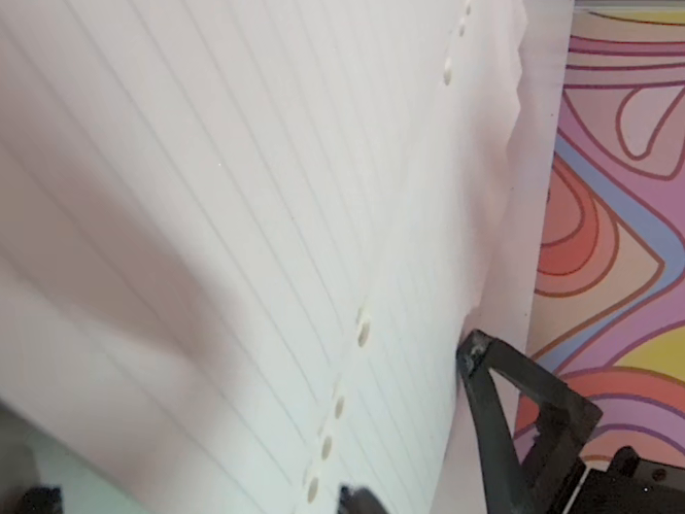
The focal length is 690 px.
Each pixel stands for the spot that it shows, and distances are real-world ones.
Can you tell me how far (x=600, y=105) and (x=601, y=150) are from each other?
44 millimetres

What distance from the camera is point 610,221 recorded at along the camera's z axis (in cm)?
71.1

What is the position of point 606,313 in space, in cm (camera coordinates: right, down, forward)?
(22.2, 3.9, 69.6)

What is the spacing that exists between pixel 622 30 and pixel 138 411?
74.3 centimetres

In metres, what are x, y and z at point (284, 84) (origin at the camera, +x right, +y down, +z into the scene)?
(-0.011, -0.029, 0.123)

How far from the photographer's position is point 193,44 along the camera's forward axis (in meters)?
0.09

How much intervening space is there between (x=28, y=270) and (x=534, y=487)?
0.28m

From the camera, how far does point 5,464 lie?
8.6cm

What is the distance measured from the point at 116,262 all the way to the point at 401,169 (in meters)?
0.13

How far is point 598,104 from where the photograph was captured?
2.406 ft

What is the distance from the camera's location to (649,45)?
732 mm

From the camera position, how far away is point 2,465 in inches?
3.36

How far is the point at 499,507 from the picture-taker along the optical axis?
326mm

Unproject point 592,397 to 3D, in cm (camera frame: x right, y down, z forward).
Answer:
(20.4, 10.5, 68.5)

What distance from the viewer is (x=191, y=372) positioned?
119 mm

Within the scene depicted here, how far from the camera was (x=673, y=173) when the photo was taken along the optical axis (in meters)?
0.70
